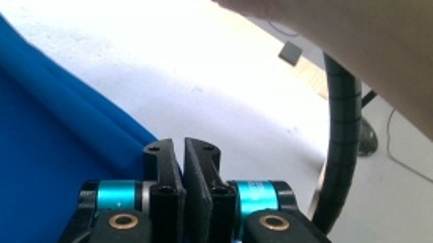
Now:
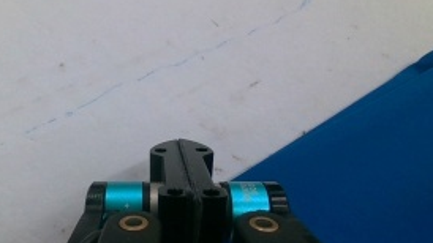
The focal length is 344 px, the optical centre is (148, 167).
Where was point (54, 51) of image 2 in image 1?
out of view
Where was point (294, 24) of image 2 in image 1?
out of view
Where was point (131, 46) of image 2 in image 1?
out of view
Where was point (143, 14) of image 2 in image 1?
out of view
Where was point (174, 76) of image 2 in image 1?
out of view
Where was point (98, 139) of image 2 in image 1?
out of view
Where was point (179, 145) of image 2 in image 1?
on the gripper
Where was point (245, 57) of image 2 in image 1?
out of view
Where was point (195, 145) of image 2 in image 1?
on the gripper
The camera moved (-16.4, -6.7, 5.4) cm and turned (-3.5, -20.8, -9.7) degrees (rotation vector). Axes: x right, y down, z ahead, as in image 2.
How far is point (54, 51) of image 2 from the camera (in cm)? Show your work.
Same point in image 1: out of view, so can't triangulate
Depth by eye ≈ 14.0 cm
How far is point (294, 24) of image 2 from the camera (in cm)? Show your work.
Same point in image 1: out of view, so can't triangulate
Depth by eye ≈ 17.1 cm
